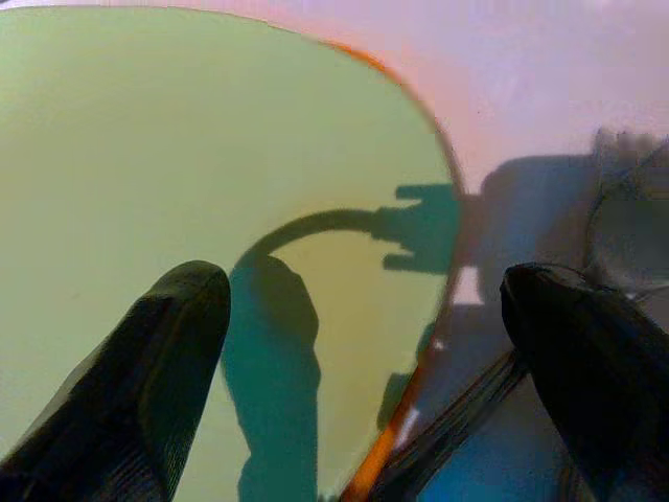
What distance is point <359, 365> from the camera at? I'd say 0.105 m.
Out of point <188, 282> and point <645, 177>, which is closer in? Point <188, 282>, it seems.
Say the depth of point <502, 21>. Point <502, 21> sits about 0.165 m away.
